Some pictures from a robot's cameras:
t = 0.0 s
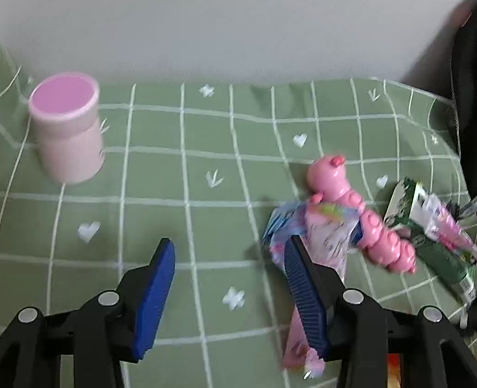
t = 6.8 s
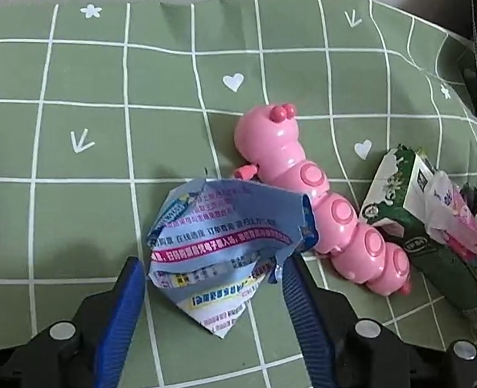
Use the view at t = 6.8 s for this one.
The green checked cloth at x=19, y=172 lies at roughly 14.2 centimetres from the camera.
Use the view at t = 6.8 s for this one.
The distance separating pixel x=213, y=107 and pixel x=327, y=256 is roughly 11.4 centimetres.
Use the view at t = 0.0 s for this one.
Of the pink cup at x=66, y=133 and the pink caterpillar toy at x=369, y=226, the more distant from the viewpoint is the pink caterpillar toy.
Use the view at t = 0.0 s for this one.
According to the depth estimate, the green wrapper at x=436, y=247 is 22.5 centimetres from the camera.
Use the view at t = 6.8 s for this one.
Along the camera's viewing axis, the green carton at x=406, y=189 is 20.3 centimetres out.
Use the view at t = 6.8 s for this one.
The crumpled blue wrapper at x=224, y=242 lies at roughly 15.2 centimetres from the camera.
